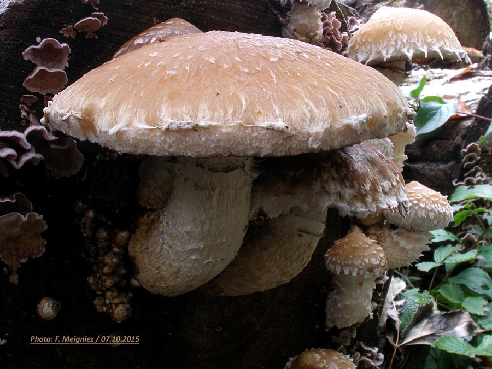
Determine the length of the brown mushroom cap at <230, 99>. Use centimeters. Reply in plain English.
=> The length of the brown mushroom cap at <230, 99> is about 13 centimeters.
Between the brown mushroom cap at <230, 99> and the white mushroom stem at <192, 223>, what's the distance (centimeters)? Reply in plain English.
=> As the crow flies, the brown mushroom cap at <230, 99> to the white mushroom stem at <192, 223> is 7 centimeters.
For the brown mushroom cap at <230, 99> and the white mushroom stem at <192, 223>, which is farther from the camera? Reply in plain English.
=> Of the brown mushroom cap at <230, 99> and the white mushroom stem at <192, 223>, the more distant from the viewpoint is the white mushroom stem.
